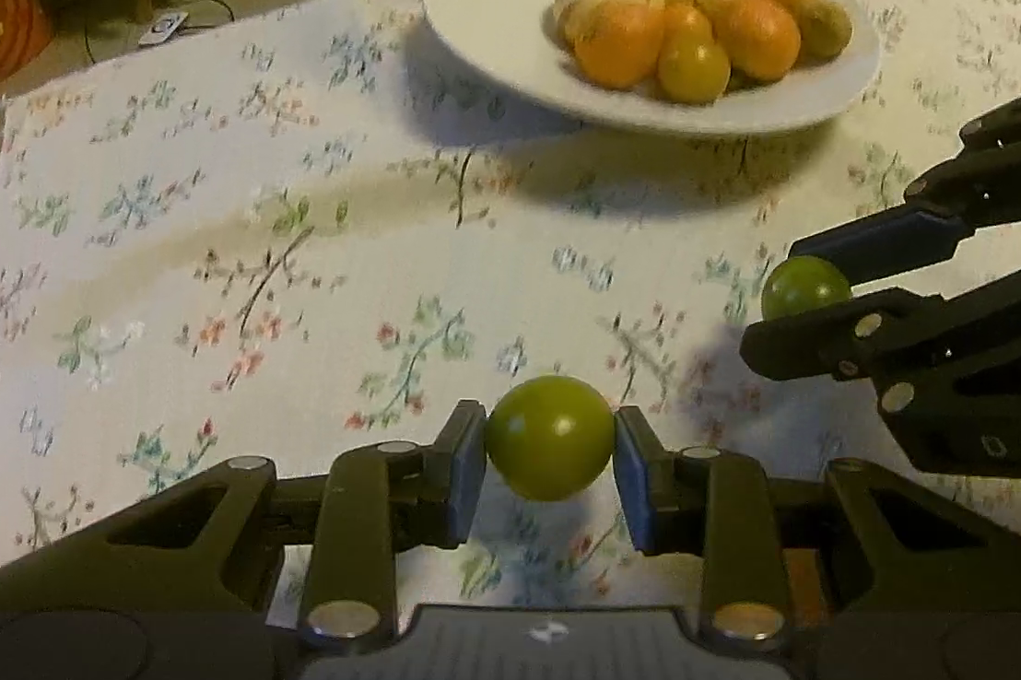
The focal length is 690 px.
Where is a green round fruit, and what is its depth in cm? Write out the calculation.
Position in the image: (551, 450)
Edge pixels: (498, 474), (605, 398)
Apparent span = √((605 - 498)² + (474 - 398)²) = 131 px
Actual span ≈ 2.9 cm
Depth = focal length · actual span / apparent span = 690 · 2.9 / 131 = 15.3 cm
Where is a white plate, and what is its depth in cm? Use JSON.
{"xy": [496, 1], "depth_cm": 31.1}
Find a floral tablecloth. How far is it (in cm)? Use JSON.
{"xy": [247, 231], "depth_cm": 23.5}
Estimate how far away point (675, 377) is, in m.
0.21
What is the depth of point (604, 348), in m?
0.22
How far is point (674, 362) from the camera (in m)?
0.22
